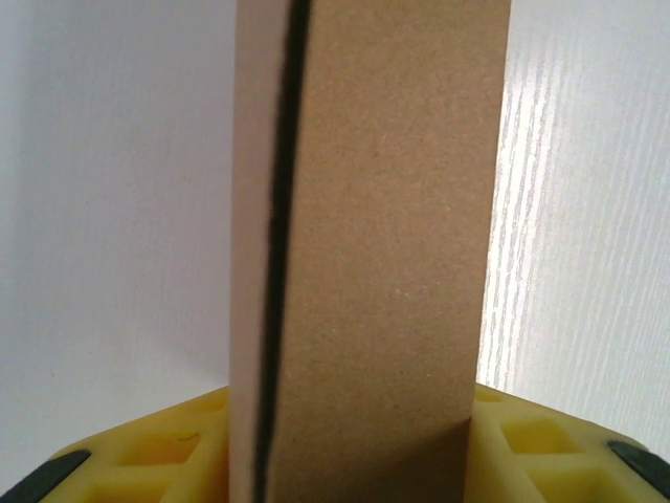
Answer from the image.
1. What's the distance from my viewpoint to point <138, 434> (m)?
0.068 m.
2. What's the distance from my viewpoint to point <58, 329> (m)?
0.162 m.
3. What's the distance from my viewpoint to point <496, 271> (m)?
0.182 m.
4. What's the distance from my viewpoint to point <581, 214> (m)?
0.184 m.
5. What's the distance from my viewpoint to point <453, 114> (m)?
0.064 m.
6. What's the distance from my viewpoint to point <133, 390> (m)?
0.169 m.
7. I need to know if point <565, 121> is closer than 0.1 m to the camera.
No.
